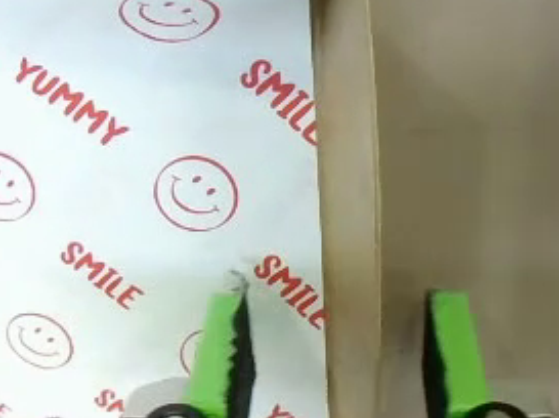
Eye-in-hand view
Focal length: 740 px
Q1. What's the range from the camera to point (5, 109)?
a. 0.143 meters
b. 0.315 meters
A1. a. 0.143 meters

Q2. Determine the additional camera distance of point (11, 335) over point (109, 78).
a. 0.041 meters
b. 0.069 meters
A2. a. 0.041 meters

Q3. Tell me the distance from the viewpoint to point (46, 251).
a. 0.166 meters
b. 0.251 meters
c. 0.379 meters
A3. a. 0.166 meters

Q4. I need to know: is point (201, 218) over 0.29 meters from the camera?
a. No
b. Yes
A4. a. No

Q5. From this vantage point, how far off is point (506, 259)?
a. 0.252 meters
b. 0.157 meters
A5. b. 0.157 meters

